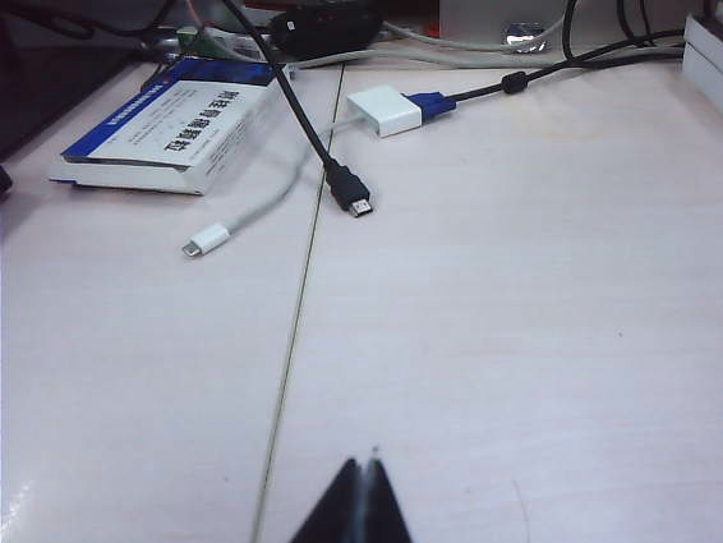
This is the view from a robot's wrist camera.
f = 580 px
For alignment with the blue-white box at [173, 130], the direction of travel is left.
The blue-white box at [173, 130] lies ahead of the gripper tips, along the gripper axis, by 33.1 cm.
The distance separating the white adapter at [385, 109] from the fingertips is 39.2 cm.
